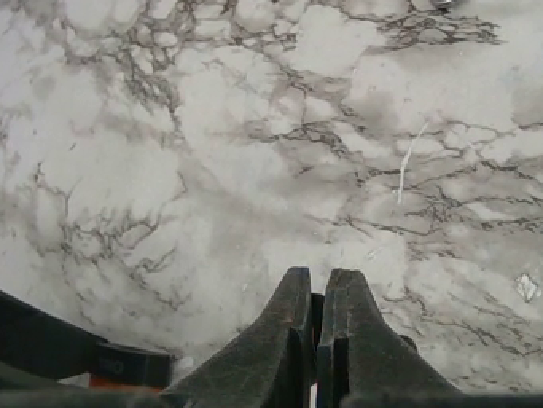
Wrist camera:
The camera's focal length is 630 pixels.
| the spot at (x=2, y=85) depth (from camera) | 0.56 meters. |
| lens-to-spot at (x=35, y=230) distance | 0.45 meters. |
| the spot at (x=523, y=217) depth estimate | 0.25 meters. |
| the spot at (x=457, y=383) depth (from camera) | 0.24 meters. |
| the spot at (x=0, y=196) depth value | 0.49 meters. |
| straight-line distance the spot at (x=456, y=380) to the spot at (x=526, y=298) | 0.04 meters. |
